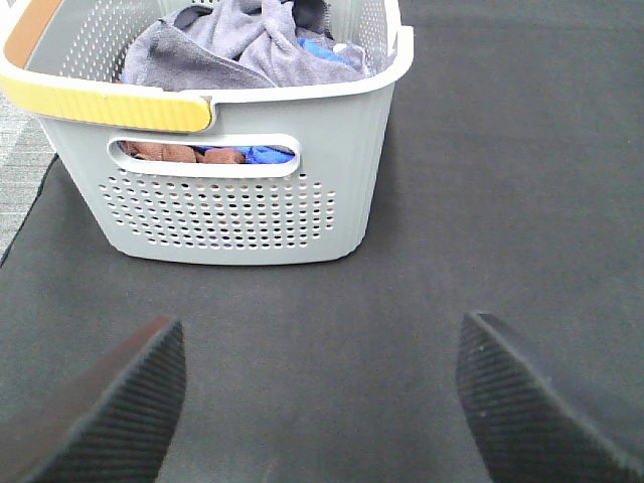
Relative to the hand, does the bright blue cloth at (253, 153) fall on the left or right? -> left
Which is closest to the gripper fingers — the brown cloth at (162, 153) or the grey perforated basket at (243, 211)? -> the grey perforated basket
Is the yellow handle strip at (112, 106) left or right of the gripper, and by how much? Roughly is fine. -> 4 inches to the left
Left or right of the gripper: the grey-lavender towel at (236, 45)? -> left
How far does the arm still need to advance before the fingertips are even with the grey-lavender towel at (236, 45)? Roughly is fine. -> ~17 inches
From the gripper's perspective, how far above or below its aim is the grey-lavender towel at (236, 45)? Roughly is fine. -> 2 inches up
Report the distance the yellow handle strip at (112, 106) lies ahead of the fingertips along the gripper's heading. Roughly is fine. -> ~7 inches
